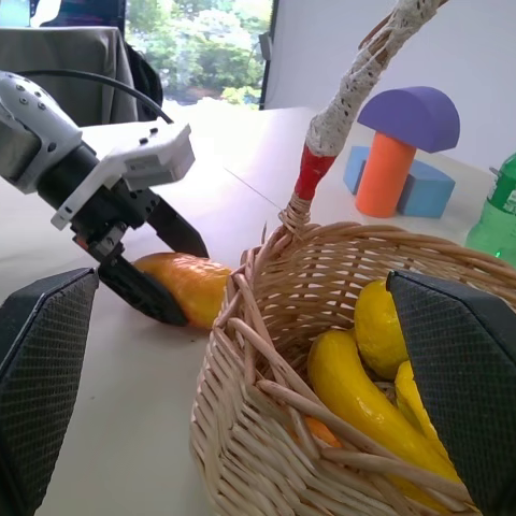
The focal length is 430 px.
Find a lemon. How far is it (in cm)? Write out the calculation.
Pixel: (377, 327)
Edges: (365, 286), (391, 379)
Span in the image = √((391 − 365)² + (379 − 286)²) = 97 px
Real span ≈ 5.8 cm
Depth = focal length × real span ÷ span in the image = 430 × 5.8 ÷ 97 = 25.7 cm
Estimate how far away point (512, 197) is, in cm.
39.1
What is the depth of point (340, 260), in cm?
27.2
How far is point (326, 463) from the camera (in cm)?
13.1
